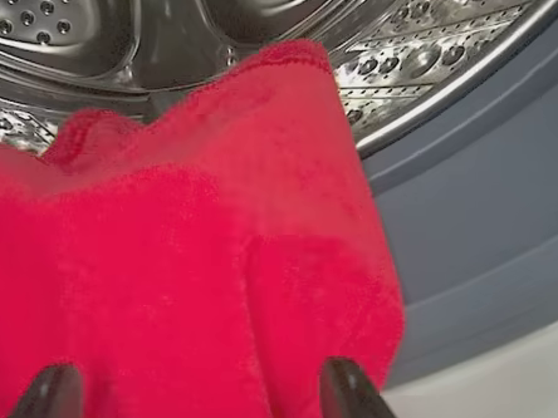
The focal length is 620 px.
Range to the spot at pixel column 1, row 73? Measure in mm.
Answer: About 462 mm
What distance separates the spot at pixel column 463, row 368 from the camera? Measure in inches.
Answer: About 6.3 in
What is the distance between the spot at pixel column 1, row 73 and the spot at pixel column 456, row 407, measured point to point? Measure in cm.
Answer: About 42.4 cm
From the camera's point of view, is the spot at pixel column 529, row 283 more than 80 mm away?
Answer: Yes
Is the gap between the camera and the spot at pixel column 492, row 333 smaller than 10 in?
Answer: Yes
